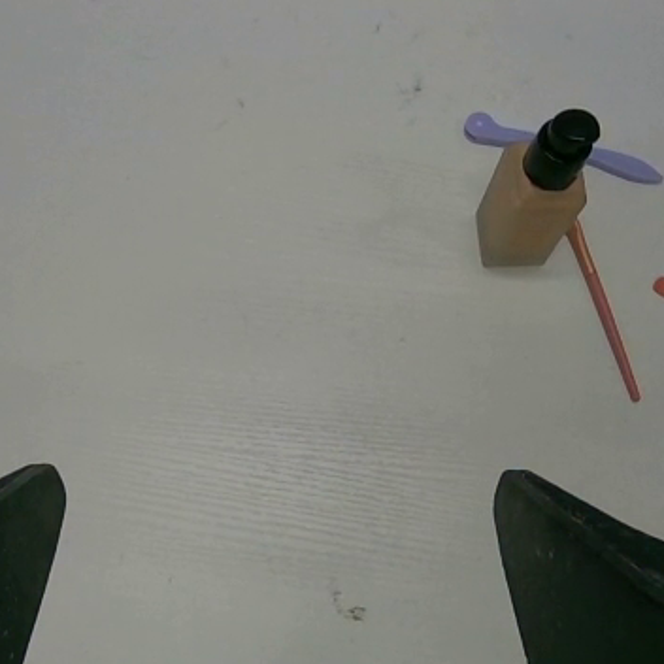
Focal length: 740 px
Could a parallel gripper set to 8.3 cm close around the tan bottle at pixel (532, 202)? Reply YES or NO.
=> YES
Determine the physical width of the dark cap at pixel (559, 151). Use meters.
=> Something like 0.020 m.
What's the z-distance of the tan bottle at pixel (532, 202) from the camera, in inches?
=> Depth: 12.0 in.
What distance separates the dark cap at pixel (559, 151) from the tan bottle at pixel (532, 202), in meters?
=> Somewhere around 0.028 m.
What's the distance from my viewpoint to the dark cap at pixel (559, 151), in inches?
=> The dark cap at pixel (559, 151) sits about 11.1 in away.
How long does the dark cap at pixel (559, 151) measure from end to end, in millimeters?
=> I make the dark cap at pixel (559, 151) about 31 mm.
